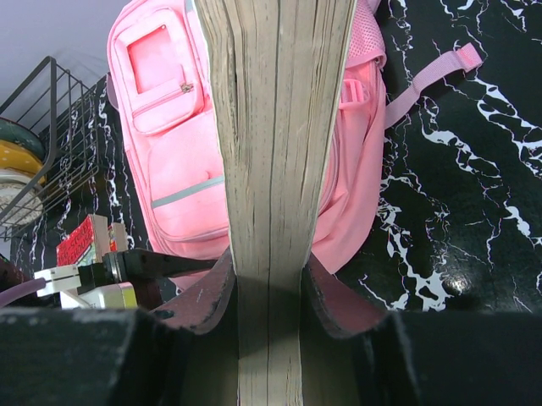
Based on this photo, what's the distance between the thick book located at (x=77, y=243) and the surface at (x=253, y=223)? Use meters. Use a full sentence. The vector from the thick book located at (x=77, y=243) to the surface at (x=253, y=223) has a length of 0.588 metres.
Based on this photo, what's the distance between the surface at (x=290, y=342) and the surface at (x=74, y=156)? Use meters. Use a full sentence. The vector from the surface at (x=290, y=342) to the surface at (x=74, y=156) has a length of 0.760 metres.
Based on this photo, what's the distance between the surface at (x=430, y=285) and the surface at (x=164, y=30)? Use meters. Use a full sentence. The vector from the surface at (x=430, y=285) to the surface at (x=164, y=30) has a length of 0.445 metres.
Based on this photo, what's the distance between the surface at (x=246, y=117) and the surface at (x=501, y=16)? Use meters. Use a full sentence. The vector from the surface at (x=246, y=117) to the surface at (x=501, y=16) has a length of 0.388 metres.
Let me know the depth of the thick book located at (x=77, y=243). Use meters. Use a full sentence. The camera sees the thick book located at (x=77, y=243) at a depth of 0.574 metres.
Which would the camera see as farther away: the surface at (x=430, y=285) or the surface at (x=246, y=117)? Use a full sentence. Comparing the surface at (x=246, y=117) and the surface at (x=430, y=285), the more distant object is the surface at (x=430, y=285).
The surface at (x=74, y=156) closer than 0.54 metres to the lens? No.
What is the distance between the camera and the surface at (x=164, y=30)? Use meters. Use a full sentence. Relative to the camera, the surface at (x=164, y=30) sits at a depth of 0.437 metres.
